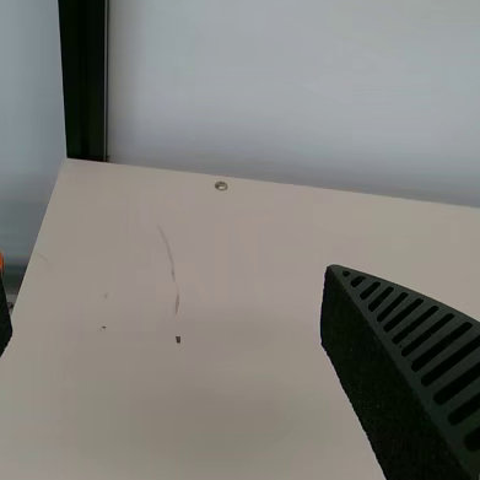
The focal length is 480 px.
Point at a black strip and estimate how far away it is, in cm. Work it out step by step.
Position in the image: (79, 89)
Edge pixels: (63, 74), (106, 74)
Apparent span = 106 − 63 = 43 px
Actual span ≈ 4.0 cm
Distance from the camera = focal length × actual span / apparent span = 480 × 4.0 / 43 = 44.7 cm
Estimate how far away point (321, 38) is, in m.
0.470
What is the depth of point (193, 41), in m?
0.471
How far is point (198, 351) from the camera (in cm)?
36.8
